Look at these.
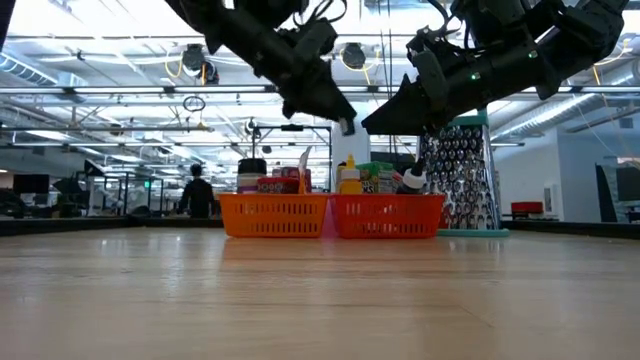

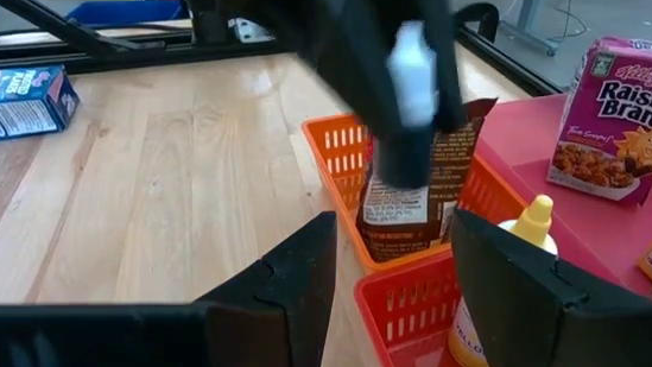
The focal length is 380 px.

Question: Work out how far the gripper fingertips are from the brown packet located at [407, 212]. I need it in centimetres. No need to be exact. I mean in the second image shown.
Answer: 12 cm

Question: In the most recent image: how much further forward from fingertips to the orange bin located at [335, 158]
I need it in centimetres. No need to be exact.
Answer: 21 cm

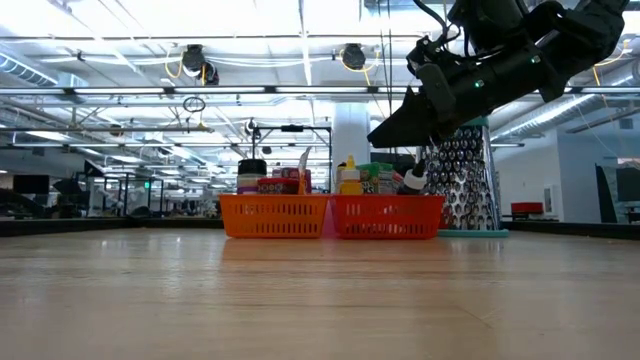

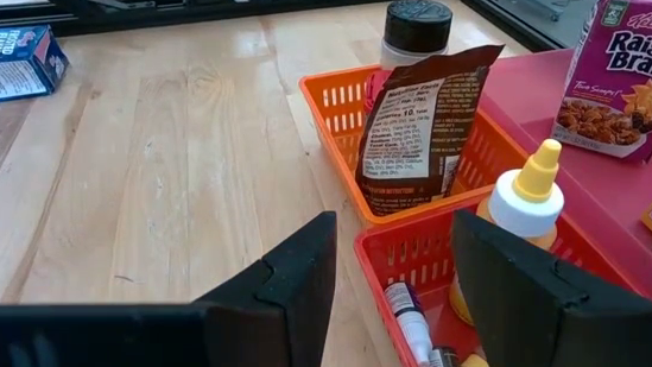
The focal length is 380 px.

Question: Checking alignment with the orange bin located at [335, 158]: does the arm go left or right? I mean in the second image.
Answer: left

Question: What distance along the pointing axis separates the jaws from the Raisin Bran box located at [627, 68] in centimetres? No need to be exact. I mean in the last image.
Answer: 18 cm

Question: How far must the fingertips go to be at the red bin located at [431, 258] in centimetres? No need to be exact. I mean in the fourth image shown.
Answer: 12 cm

